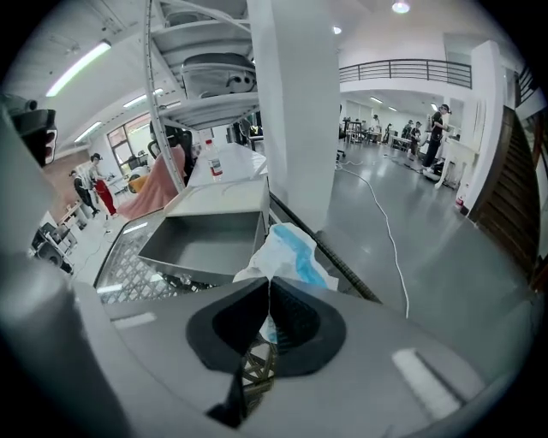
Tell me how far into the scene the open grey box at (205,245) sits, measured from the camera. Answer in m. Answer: 0.259m.
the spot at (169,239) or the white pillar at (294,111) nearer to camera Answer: The spot at (169,239).
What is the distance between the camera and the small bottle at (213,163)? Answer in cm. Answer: 61.4cm.
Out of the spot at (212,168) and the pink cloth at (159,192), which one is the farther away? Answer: The pink cloth at (159,192).
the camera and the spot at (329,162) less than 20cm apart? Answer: Nope.
